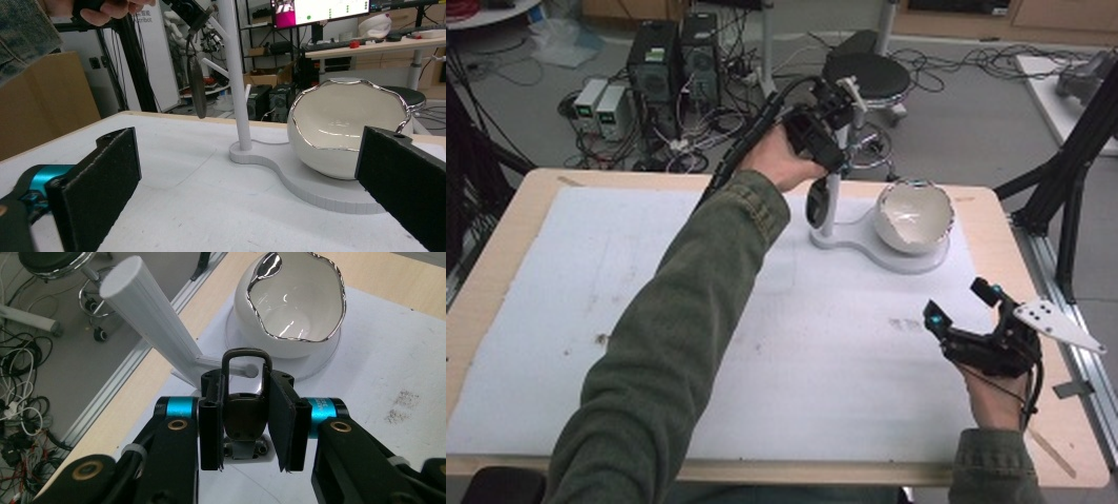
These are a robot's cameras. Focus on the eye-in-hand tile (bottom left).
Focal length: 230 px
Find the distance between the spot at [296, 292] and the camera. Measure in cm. 31.1 centimeters
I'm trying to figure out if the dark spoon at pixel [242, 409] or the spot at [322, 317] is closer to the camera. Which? the dark spoon at pixel [242, 409]
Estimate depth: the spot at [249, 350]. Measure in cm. 12.0 centimeters
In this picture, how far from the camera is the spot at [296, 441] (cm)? 7.4 centimeters
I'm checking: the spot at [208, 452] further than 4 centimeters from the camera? yes
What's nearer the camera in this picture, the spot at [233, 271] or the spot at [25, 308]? the spot at [233, 271]
